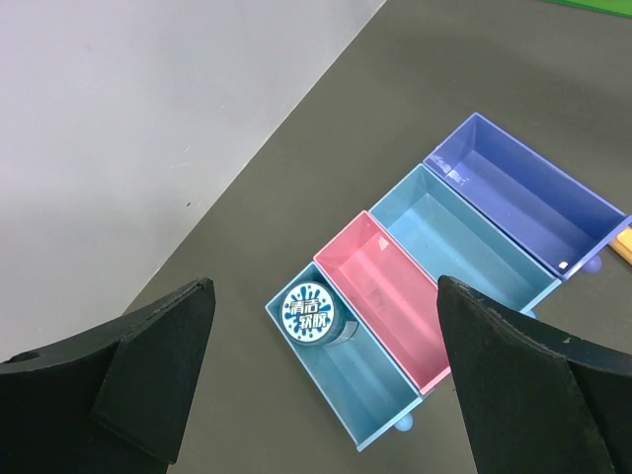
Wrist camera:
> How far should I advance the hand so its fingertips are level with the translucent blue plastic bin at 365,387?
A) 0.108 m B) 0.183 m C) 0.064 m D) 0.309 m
C) 0.064 m
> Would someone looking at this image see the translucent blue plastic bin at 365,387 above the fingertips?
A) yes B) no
B) no
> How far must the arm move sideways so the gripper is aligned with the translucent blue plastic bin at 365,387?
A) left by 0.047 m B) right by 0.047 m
B) right by 0.047 m
